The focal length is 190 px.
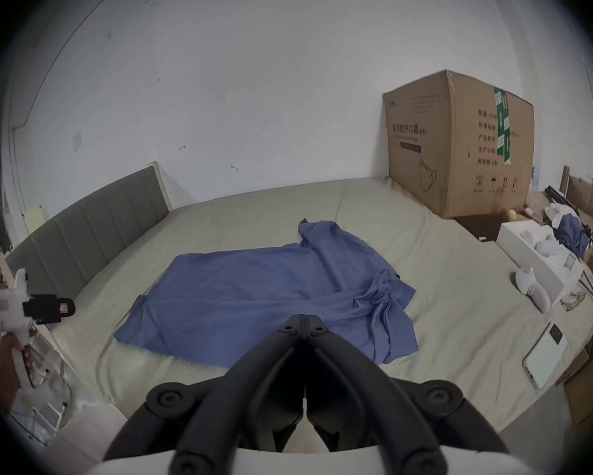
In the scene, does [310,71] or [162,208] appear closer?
[310,71]

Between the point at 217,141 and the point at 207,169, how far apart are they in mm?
195

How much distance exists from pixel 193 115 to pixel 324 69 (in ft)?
2.672

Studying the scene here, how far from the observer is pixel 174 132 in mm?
993

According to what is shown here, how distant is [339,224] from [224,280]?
1.260 feet

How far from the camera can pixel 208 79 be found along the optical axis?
827 mm

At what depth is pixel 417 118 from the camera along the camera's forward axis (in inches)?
22.99

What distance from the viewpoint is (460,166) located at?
1.476ft

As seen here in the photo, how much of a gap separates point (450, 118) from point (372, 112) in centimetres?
61.6

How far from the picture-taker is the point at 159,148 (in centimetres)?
104.7

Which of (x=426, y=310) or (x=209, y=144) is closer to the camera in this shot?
(x=426, y=310)

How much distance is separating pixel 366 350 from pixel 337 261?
8.41 inches

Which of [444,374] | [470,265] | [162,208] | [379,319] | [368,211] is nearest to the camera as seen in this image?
[444,374]

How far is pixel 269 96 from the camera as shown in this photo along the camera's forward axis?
0.892m

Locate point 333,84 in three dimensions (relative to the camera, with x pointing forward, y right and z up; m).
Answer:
(0.837, 0.195, 0.830)

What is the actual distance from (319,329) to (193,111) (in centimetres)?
133.9

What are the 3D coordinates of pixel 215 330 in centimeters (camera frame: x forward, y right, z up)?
(33.1, -15.7, -18.0)

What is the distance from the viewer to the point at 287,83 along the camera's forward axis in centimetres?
85.1

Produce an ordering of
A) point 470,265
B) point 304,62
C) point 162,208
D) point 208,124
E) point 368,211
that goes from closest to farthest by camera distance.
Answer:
point 470,265
point 368,211
point 304,62
point 208,124
point 162,208

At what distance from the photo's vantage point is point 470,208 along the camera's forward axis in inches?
20.13

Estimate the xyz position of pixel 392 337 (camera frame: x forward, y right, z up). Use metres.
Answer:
(0.252, 0.146, -0.154)

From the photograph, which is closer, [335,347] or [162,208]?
[335,347]

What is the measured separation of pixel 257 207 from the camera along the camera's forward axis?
2.910ft
